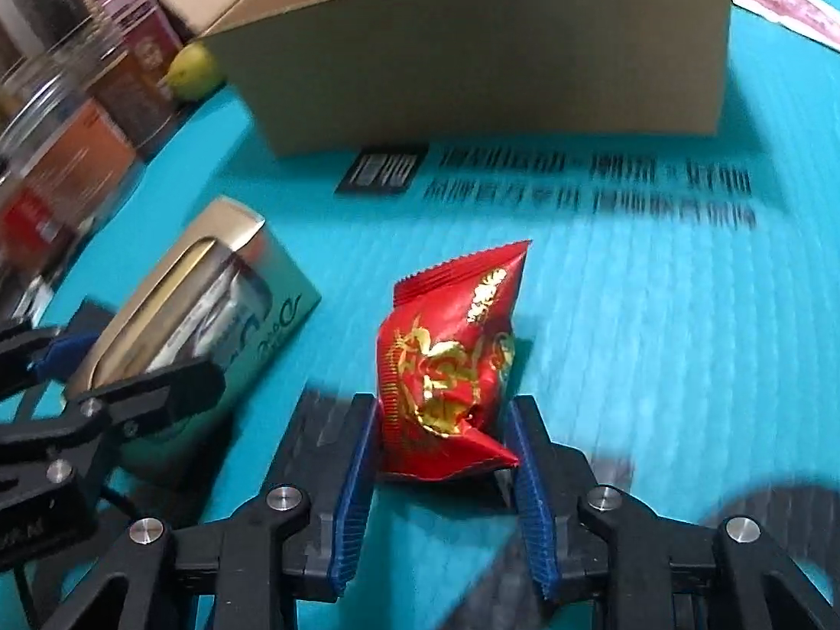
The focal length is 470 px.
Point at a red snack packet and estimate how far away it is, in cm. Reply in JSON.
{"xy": [451, 366], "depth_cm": 11.0}
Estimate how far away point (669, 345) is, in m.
0.133
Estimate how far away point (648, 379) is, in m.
0.128
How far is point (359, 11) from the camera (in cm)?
15.9
